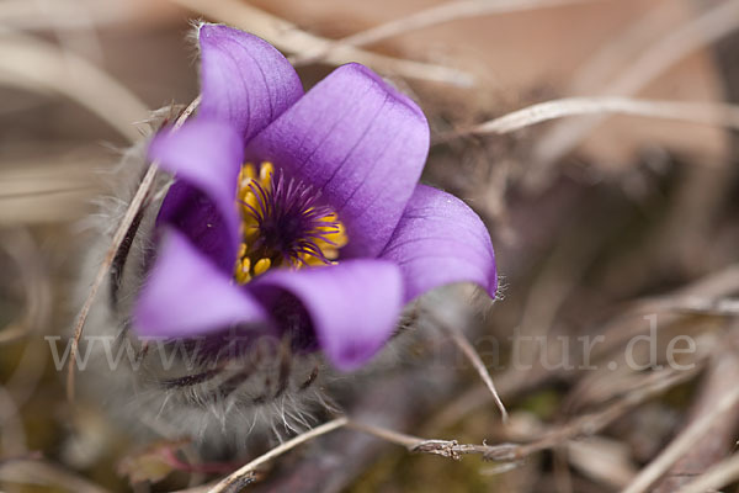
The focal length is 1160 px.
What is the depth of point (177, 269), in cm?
12.0
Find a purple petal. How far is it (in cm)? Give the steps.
Location: (352, 150)
Endpoints: (315, 86), (394, 227)
Size in the image = √((394 − 315)² + (227 − 86)²) = 162 px
Actual size ≈ 2.0 cm
Distance = focal length × actual size / size in the image = 1160 × 2.0 / 162 = 14.3 cm
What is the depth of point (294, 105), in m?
0.14
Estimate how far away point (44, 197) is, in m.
0.20
